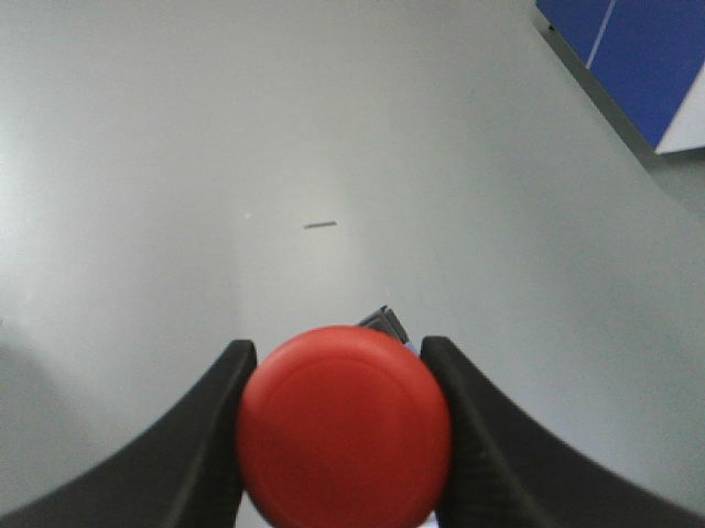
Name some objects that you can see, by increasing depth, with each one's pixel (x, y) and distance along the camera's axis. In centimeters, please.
1. black plastic part: [507, 470]; 7.9 cm
2. black plastic part: [181, 472]; 7.9 cm
3. blue and white box: [648, 55]; 144.1 cm

